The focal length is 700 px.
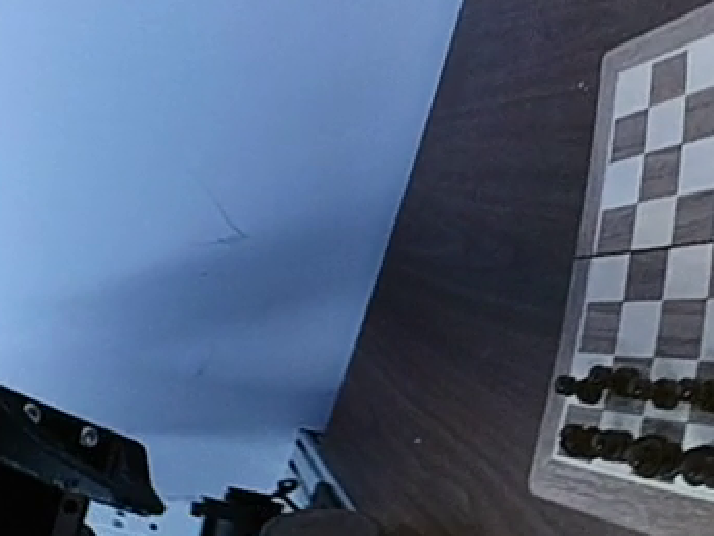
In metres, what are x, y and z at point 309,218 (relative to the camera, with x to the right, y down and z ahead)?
(-0.053, -0.055, 0.783)

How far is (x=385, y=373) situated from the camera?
2.232 feet

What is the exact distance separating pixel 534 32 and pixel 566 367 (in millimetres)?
326

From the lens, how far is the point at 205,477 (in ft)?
2.596

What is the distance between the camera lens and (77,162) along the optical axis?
0.705m

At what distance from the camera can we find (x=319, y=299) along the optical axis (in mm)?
797

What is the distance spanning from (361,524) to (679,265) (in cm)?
29.4

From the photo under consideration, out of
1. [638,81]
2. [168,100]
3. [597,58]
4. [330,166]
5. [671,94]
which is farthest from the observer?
[330,166]

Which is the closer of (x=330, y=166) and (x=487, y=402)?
(x=487, y=402)

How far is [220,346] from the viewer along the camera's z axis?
2.542 feet

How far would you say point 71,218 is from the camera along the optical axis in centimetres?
71.1

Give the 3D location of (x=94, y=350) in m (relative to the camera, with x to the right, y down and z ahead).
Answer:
(-0.288, 0.095, 0.736)

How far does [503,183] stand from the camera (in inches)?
22.54

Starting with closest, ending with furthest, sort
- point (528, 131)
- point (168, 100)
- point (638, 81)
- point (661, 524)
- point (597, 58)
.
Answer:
1. point (661, 524)
2. point (638, 81)
3. point (597, 58)
4. point (528, 131)
5. point (168, 100)

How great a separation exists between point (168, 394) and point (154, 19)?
1.368 feet

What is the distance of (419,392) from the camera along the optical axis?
1.995 feet

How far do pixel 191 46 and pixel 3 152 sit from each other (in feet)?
0.776

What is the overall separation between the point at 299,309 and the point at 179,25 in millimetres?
344

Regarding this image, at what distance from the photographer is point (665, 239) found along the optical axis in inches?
13.76

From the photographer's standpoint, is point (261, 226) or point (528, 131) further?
point (261, 226)

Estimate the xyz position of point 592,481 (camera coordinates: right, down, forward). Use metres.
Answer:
(0.126, 0.115, 0.351)

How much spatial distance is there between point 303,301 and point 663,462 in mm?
534
